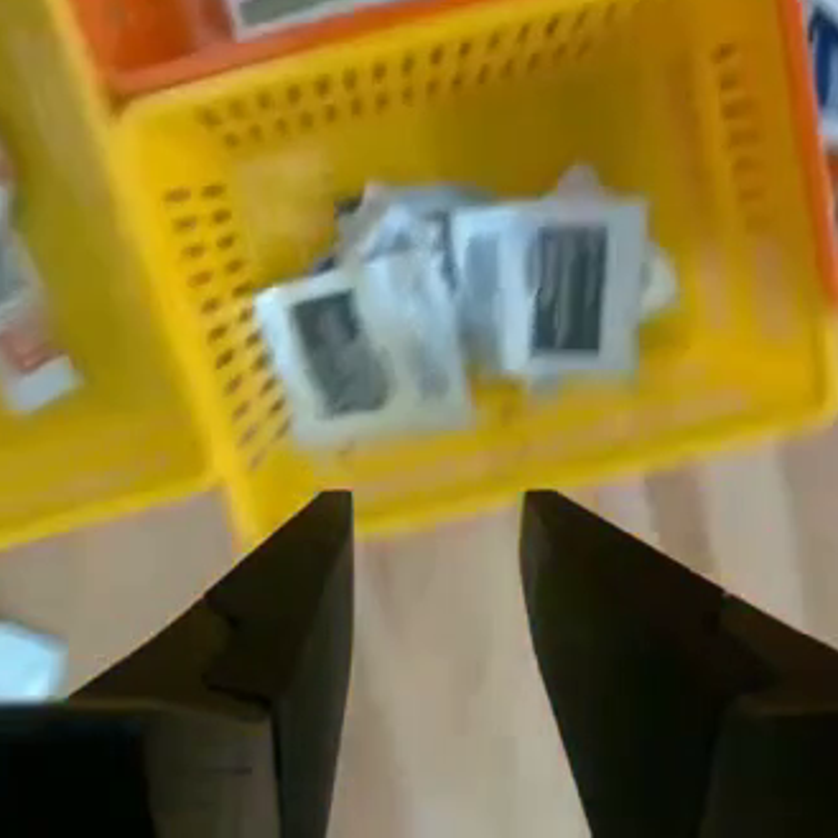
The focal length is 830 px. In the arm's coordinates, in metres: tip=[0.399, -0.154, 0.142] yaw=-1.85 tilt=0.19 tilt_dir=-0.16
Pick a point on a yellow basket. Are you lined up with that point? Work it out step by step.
Yellow basket: at (737, 205)
Going straight down, the gripper lands at: (419, 370)
Offset right in the picture ≈ 0.079 m
Offset up in the picture ≈ 0.046 m
Picture right, in the arm's axes = (cos(yaw), sin(yaw)) = (cos(-1.85), sin(-1.85)) = (-0.276, -0.961)
Picture up, in the arm's axes = (-sin(yaw), cos(yaw)) = (0.961, -0.276)
Move = offset right · picture right + offset up · picture up = 0.079 · (-0.276, -0.961) + 0.046 · (0.961, -0.276) = (0.022, -0.089) m
Target = tip + move = (0.399, -0.154) + (0.022, -0.089) = (0.421, -0.243) m
Distance to move = √(0.022² + (-0.089)²) = 0.092 m
Lined up (within 0.02 m)? 0.092 ≥ 0.02, so no
